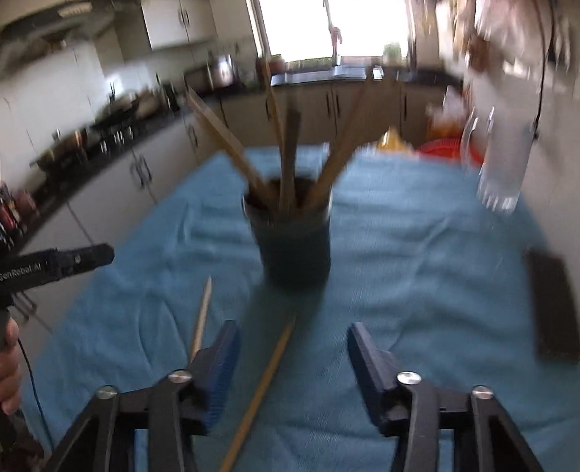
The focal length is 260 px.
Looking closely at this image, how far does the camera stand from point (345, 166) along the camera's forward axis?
192mm

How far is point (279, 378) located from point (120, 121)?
1.453 metres

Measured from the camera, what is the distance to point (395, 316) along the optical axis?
0.228 m

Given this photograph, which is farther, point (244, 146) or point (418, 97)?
point (244, 146)

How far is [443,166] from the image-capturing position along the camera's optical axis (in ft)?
1.445

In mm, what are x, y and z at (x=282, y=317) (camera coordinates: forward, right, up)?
(251, -8, -81)

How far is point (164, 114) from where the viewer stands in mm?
1359

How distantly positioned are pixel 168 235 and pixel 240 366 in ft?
0.884

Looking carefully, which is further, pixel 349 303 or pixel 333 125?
pixel 333 125

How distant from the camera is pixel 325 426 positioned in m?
0.162

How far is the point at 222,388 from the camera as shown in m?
0.080

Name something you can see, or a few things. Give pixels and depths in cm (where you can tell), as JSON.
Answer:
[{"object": "blue cloth", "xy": [403, 263], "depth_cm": 27.6}, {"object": "dark round holder", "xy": [295, 238], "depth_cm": 22.4}, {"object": "clear glass mug", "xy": [504, 166]}]

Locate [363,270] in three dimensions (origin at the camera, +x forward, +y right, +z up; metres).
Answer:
(0.280, 0.081, -0.038)

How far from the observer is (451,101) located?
85.9 centimetres

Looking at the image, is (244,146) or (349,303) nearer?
(349,303)

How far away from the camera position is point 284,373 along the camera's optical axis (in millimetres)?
204

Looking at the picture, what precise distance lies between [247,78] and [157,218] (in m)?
1.750

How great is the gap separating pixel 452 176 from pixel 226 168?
0.470 m
